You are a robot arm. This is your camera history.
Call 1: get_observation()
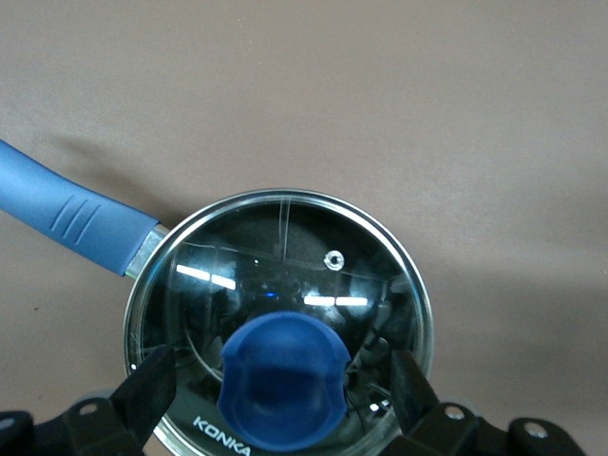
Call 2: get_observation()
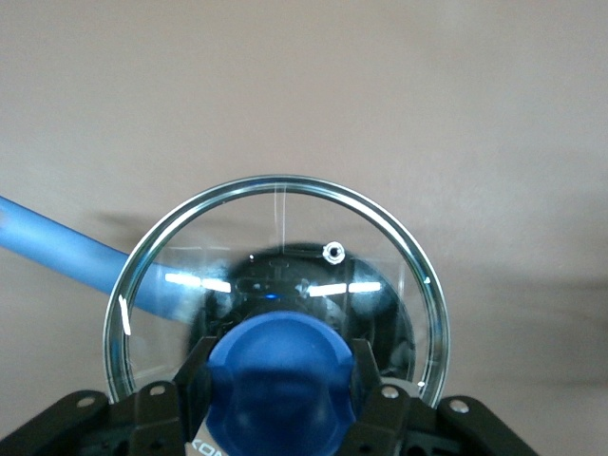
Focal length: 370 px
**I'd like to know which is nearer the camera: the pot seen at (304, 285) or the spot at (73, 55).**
the pot seen at (304, 285)

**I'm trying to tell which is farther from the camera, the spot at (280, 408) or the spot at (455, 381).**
the spot at (455, 381)

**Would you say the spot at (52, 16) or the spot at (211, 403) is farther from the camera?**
the spot at (52, 16)

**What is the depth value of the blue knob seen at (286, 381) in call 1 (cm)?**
15.9 cm

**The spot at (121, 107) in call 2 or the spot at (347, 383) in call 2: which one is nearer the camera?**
the spot at (347, 383) in call 2

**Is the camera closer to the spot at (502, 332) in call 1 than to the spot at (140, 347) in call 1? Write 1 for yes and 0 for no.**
0

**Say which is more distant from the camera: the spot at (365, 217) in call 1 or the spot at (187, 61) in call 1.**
the spot at (187, 61) in call 1

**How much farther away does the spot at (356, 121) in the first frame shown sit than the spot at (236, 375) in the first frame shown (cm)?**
13.2 cm

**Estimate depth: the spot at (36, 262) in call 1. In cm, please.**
27.4 cm

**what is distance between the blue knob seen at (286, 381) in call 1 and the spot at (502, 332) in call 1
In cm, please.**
22.5 cm

